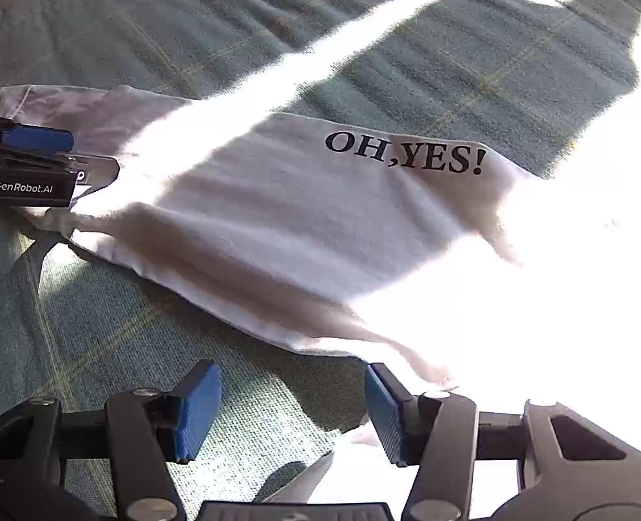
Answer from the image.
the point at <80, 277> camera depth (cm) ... 24.6
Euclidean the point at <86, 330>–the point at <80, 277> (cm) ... 3.4
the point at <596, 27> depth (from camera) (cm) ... 29.5
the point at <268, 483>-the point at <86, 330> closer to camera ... point at <268, 483>
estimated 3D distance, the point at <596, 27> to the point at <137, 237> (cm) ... 35.9
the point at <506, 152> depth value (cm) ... 24.9
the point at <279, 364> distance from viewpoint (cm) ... 20.5
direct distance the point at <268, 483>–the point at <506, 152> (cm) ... 20.7
